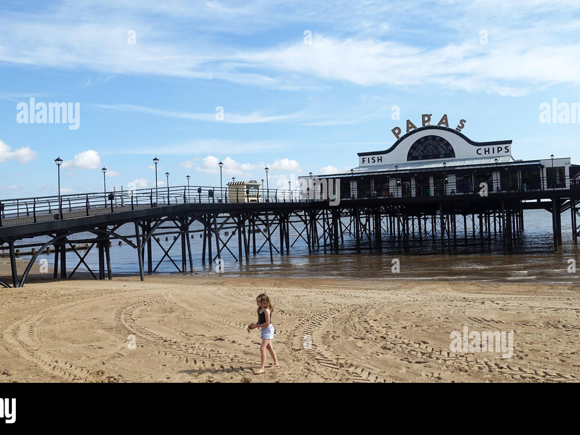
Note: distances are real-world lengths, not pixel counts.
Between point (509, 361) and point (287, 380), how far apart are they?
12.9 ft

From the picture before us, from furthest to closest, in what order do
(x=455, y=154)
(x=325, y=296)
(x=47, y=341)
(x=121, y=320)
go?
(x=455, y=154) → (x=325, y=296) → (x=121, y=320) → (x=47, y=341)

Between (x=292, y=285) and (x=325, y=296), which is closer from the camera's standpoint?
(x=325, y=296)

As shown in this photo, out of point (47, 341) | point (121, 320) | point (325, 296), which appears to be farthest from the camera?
point (325, 296)

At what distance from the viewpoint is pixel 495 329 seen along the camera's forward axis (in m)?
11.6

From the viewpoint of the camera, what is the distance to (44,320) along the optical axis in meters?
13.0

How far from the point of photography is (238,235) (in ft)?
112

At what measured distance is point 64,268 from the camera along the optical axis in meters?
26.7

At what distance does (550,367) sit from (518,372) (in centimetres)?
70

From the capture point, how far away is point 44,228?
20.3 m

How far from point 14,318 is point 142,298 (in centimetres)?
379

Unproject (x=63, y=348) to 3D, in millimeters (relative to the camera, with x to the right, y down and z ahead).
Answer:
(-4351, 2516, 10339)

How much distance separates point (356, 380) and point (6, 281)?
2012 centimetres

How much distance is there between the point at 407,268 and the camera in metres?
29.6

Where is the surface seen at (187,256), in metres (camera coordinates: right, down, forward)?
(-9.38, 3.57, 48.95)

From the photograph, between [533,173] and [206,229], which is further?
[533,173]

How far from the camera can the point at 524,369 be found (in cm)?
850

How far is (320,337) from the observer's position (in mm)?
11047

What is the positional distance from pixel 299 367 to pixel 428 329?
4.15 meters

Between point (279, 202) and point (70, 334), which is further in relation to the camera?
point (279, 202)

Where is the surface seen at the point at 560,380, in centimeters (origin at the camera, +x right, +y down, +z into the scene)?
(412, 248, 795)

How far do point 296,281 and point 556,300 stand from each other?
11879mm

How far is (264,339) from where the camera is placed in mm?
8394
